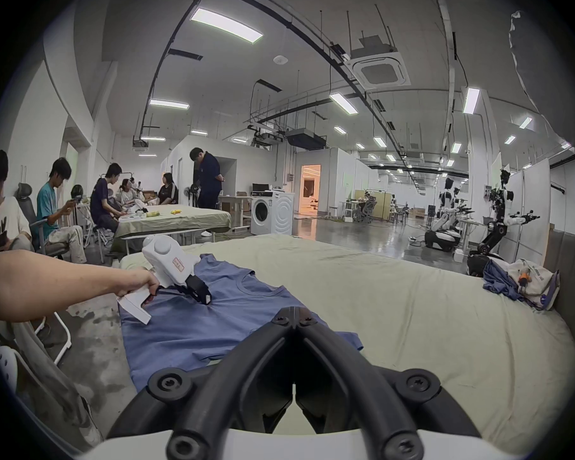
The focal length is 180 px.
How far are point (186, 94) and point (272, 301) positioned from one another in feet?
27.646

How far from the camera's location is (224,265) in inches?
27.37

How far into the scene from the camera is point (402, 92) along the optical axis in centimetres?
419.2

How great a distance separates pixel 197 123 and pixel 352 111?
7.290m

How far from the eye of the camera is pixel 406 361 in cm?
24.4

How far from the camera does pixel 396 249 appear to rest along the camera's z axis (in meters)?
3.130

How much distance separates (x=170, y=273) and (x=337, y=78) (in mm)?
6070

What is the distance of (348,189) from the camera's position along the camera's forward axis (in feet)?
24.062

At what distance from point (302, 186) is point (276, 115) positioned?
3.402m

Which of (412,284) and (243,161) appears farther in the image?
(243,161)

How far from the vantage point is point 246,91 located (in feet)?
18.714

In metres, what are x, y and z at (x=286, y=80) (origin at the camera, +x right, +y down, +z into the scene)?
(-0.086, -5.350, 5.023)

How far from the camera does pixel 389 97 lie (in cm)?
479.7

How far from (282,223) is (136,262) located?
2.716 metres

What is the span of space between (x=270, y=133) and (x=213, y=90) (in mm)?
3187

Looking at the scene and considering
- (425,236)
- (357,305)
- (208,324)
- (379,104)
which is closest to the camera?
(208,324)

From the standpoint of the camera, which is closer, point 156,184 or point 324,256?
point 324,256

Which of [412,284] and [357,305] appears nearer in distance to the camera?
[357,305]

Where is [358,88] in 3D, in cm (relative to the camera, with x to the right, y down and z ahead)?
(178.5, -368.0, 351.2)

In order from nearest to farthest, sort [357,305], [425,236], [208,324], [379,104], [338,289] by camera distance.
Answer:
1. [208,324]
2. [357,305]
3. [338,289]
4. [425,236]
5. [379,104]

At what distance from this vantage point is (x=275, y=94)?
19.651 ft

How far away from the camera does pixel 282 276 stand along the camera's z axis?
66.8 cm

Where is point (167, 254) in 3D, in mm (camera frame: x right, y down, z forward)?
(-270, 54, 349)
